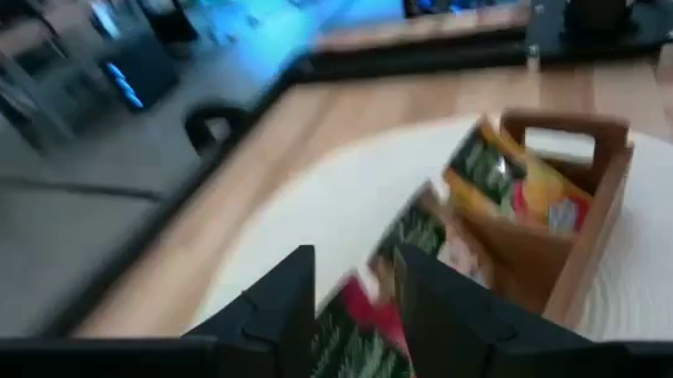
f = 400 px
real distance the spot at (404,107) to the spot at (422,374) - 0.387 meters.
the spot at (339,214) depth - 0.340 meters.
depth of the spot at (422,374) - 0.086 meters.
sensor-to-spot at (143,4) distance - 3.271 meters.
the spot at (150,264) ↔ the spot at (339,214) distance - 0.182 meters.
the spot at (597,122)/the spot at (20,246) closer to camera - The spot at (597,122).
the spot at (150,264) distance from viewpoint - 0.361 meters.
estimated depth of the spot at (404,107) - 0.446 meters.
